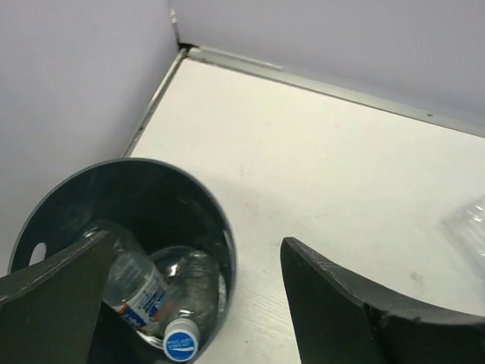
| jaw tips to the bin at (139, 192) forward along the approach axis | 15.0 cm |
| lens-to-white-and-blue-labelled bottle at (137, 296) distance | 32.6 cm |
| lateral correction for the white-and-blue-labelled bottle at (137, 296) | Left |
